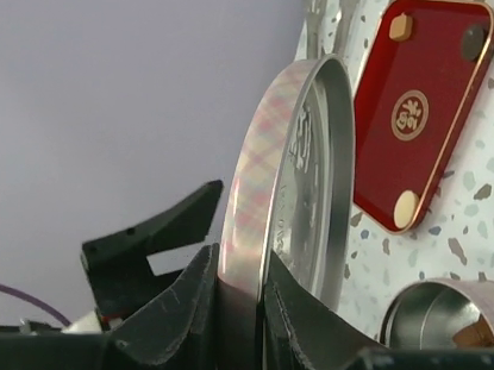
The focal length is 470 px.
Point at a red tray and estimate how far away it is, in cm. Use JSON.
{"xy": [420, 82], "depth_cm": 50.9}
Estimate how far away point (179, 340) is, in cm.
7.4
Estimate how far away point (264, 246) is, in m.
0.110
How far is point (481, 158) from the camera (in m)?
0.432
